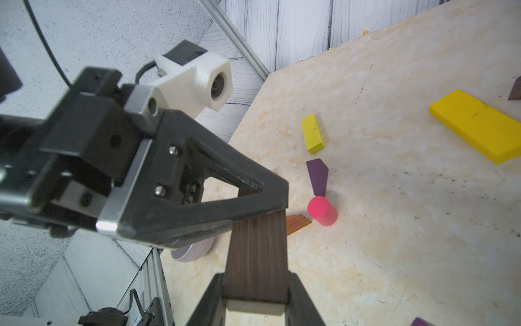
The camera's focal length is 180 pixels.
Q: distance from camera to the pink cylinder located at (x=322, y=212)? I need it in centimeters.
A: 23.4
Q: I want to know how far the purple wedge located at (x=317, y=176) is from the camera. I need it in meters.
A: 0.271
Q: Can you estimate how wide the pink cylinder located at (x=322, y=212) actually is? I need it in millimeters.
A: 28
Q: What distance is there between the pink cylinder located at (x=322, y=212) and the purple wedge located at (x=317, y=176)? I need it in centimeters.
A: 5.6
